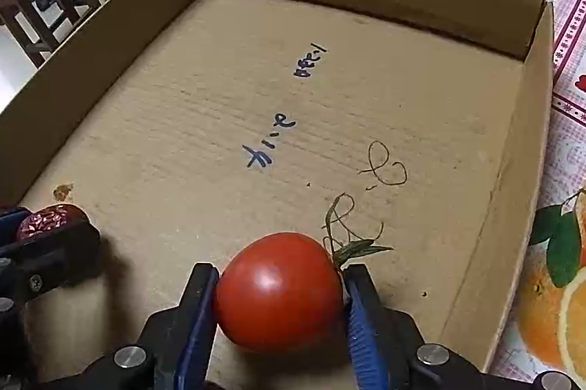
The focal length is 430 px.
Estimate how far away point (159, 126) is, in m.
0.189
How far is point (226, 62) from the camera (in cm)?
20.3
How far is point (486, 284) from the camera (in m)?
0.106
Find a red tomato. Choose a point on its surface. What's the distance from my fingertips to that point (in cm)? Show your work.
Where the fingertips would meet: pixel (280, 283), depth ≈ 12.9 cm
Red tomato: pixel (278, 293), depth ≈ 10.0 cm
Forward = object depth - fingertip depth = 10.0 - 12.9 = -2.9 cm
Right of the fingertips ≈ -0.1 cm
Down from the fingertips ≈ -0.6 cm
Distance = √(forward² + right² + down²) = √((-2.9)² + (-0.1)² + (-0.6)²) = 3.0 cm
